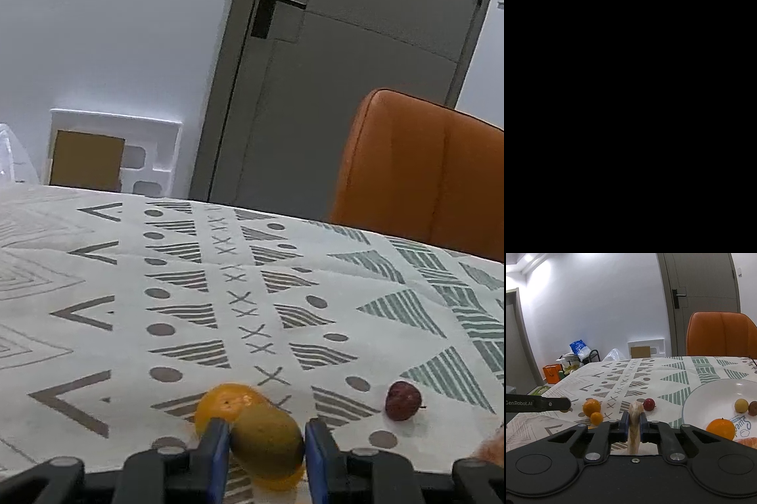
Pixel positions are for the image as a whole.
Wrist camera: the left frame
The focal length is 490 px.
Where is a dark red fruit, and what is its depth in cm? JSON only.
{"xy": [403, 399], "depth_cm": 29.7}
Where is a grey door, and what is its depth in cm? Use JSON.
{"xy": [341, 20], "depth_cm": 145.8}
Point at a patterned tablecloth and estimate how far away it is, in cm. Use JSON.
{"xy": [12, 296], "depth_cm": 30.8}
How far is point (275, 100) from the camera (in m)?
1.594
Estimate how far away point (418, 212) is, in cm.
82.9
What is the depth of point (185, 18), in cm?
138.8
